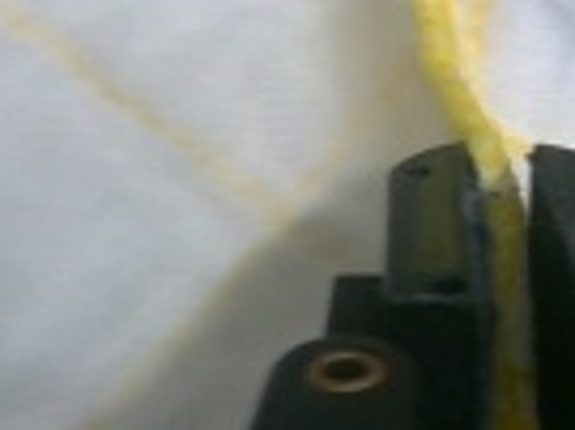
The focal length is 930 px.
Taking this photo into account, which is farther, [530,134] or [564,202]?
[530,134]

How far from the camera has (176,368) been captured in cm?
9.1

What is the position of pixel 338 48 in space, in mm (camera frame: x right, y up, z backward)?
(7, 21, -118)

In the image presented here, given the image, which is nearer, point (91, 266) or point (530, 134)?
point (91, 266)

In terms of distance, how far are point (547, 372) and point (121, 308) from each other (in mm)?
42

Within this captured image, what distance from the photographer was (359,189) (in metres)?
0.106

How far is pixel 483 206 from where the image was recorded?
0.096 meters

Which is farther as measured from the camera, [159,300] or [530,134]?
[530,134]

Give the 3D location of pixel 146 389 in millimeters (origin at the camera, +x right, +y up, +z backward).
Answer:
(-13, -17, -91)

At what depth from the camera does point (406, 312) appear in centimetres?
7.7

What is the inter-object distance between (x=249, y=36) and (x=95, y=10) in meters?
0.018

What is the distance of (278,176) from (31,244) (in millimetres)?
26

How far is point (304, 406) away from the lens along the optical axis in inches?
2.69

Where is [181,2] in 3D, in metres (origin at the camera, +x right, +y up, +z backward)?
(-0.012, 0.026, -0.114)

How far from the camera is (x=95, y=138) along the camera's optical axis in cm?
10.0

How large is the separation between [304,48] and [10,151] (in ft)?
0.126

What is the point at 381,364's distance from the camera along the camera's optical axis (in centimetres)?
7.2

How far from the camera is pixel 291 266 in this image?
9.8cm

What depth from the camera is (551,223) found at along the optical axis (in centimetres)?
8.9

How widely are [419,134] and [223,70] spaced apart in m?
0.025

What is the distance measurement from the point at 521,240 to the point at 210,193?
0.034 metres
